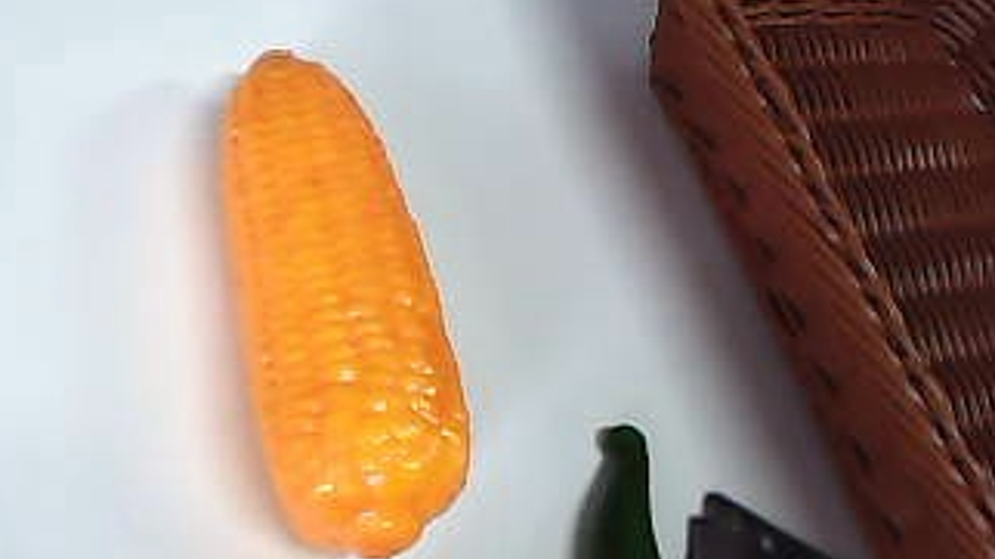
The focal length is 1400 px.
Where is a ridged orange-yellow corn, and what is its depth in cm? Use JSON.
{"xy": [363, 418], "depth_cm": 30.3}
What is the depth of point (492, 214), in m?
0.413
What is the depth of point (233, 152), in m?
0.357
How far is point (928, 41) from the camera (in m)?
0.482
